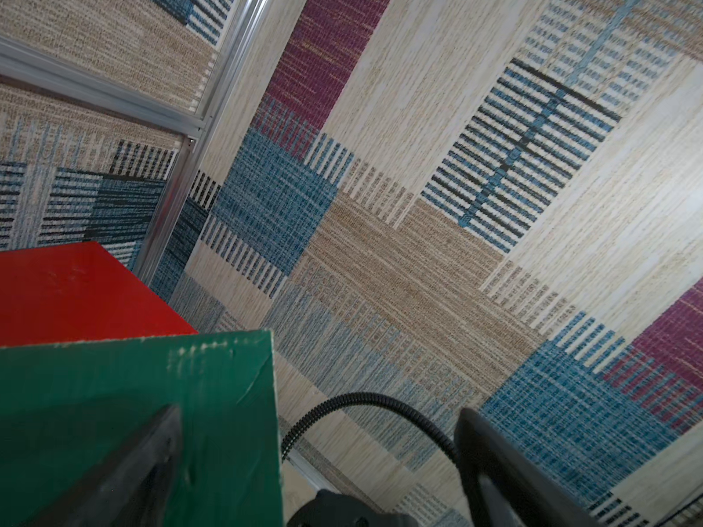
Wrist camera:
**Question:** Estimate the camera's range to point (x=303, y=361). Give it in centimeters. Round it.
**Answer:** Approximately 60 cm.

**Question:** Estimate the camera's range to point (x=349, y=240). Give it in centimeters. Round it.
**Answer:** Approximately 53 cm.

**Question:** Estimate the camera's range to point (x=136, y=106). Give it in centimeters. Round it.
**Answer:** Approximately 41 cm.

